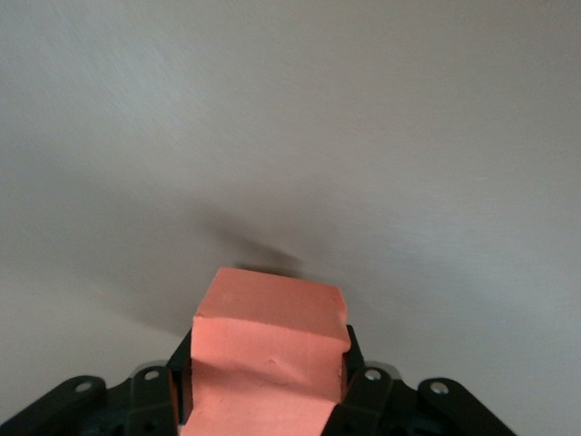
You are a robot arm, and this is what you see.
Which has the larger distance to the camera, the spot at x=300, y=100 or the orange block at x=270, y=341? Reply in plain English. That's the spot at x=300, y=100.
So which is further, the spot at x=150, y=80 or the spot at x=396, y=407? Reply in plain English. Farther: the spot at x=150, y=80
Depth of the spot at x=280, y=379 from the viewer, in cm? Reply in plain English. It's 12.7 centimetres away.
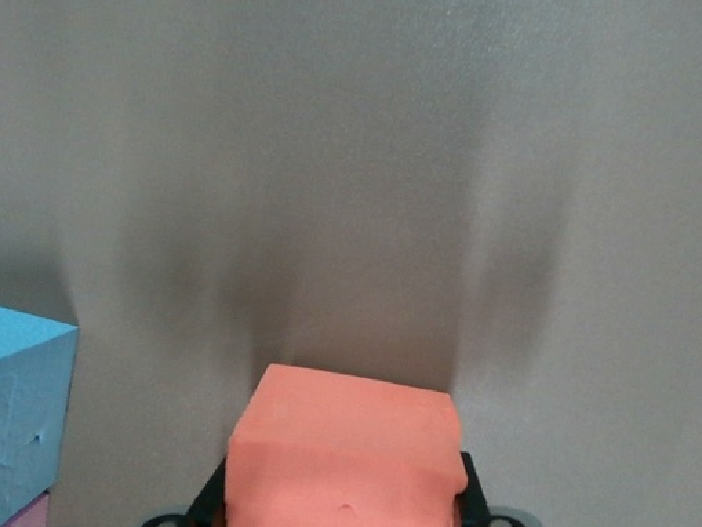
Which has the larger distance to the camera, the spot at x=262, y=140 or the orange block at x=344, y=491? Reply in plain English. That's the spot at x=262, y=140.
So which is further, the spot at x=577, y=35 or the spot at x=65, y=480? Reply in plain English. Farther: the spot at x=65, y=480
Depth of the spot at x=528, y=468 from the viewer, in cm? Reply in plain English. It's 18.0 centimetres away.
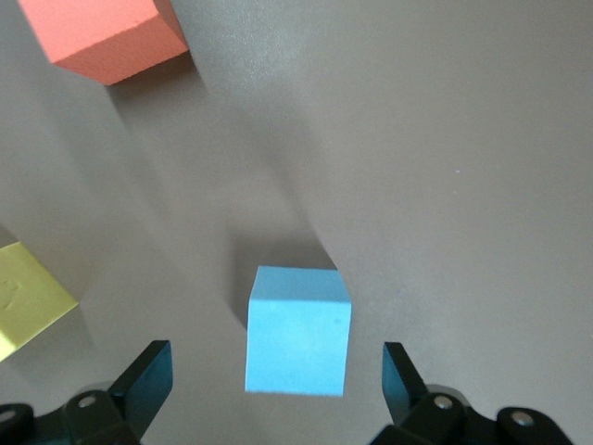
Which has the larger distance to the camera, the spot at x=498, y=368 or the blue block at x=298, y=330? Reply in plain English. That's the spot at x=498, y=368.
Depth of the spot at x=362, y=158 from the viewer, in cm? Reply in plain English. It's 24.6 centimetres away.
